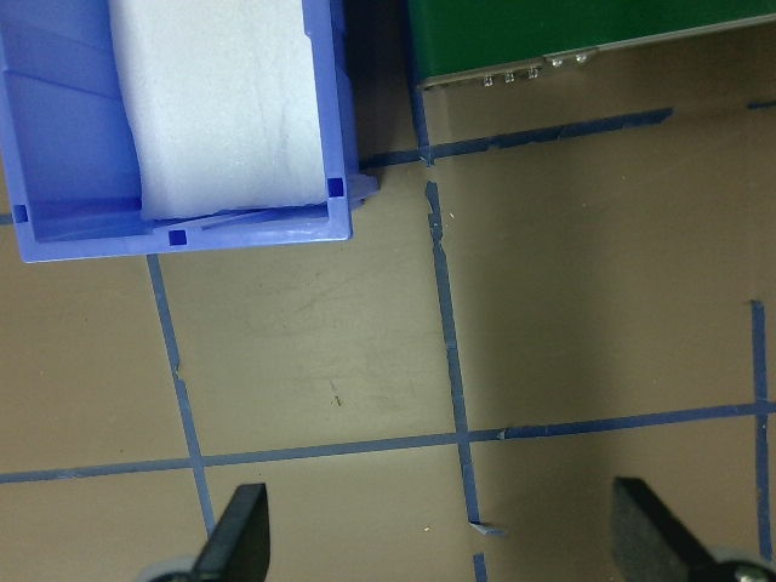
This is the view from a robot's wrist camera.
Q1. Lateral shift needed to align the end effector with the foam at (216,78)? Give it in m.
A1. It's 0.14 metres to the left.

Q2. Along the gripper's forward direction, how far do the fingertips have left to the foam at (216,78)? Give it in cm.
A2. 26 centimetres forward.

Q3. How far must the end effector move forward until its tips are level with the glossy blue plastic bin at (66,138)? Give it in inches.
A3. 8 inches along the approach axis.

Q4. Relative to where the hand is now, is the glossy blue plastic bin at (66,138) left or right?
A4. Looks like left.

